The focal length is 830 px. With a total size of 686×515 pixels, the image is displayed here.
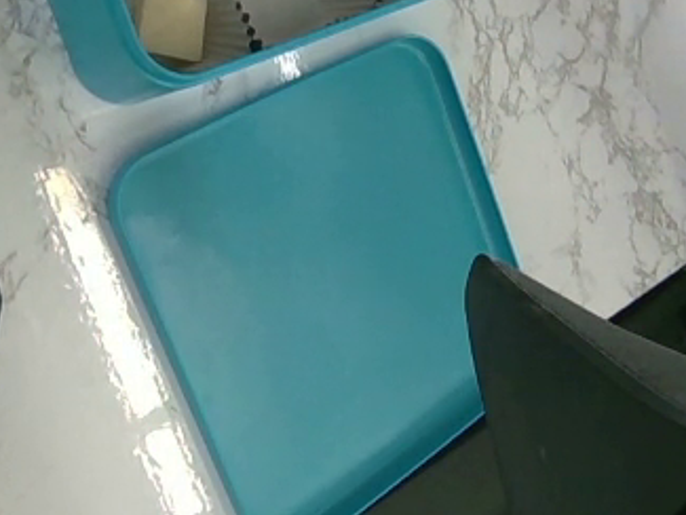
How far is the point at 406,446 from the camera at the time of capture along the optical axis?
413 millimetres

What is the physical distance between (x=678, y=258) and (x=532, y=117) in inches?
5.86

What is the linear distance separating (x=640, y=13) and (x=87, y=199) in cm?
36.0

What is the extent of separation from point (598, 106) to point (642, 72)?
0.152 ft

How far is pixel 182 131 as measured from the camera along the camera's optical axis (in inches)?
13.22

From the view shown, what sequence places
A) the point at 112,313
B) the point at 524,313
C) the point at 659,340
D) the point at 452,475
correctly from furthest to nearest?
the point at 659,340
the point at 452,475
the point at 112,313
the point at 524,313

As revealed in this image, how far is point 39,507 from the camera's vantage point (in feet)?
1.014

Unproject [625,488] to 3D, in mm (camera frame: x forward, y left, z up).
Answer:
(95, -30, -24)

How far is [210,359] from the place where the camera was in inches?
13.73

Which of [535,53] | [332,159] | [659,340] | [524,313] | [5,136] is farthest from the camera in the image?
[659,340]

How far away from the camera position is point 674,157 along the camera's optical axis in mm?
529

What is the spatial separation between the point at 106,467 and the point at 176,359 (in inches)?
1.95

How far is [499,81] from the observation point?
0.441 metres

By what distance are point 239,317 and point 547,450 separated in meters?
0.249

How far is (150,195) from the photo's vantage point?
32.9cm

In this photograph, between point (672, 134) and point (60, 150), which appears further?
point (672, 134)

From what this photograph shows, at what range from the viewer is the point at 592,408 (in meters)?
0.103

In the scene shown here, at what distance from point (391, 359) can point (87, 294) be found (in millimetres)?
155

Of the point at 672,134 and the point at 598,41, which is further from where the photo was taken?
the point at 672,134

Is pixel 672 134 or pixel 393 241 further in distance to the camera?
pixel 672 134

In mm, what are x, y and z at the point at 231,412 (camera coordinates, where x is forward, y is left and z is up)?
(356, 48, -66)

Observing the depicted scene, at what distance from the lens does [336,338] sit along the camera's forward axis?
0.387m

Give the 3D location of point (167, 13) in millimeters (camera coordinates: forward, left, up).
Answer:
(307, 68, 94)
